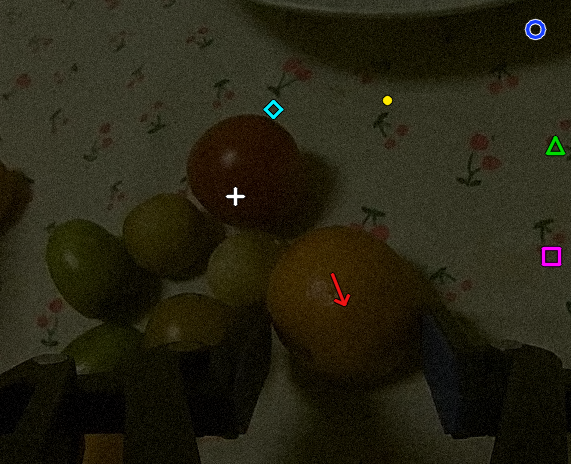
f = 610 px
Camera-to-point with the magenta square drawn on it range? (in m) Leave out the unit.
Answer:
0.171
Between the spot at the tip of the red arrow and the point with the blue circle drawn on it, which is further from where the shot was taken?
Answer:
point with the blue circle drawn on it
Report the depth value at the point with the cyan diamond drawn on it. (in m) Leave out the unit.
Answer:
0.225
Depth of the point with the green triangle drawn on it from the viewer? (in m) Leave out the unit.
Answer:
0.186
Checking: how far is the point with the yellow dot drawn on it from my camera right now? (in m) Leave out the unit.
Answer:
0.214
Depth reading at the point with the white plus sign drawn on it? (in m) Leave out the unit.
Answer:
0.189
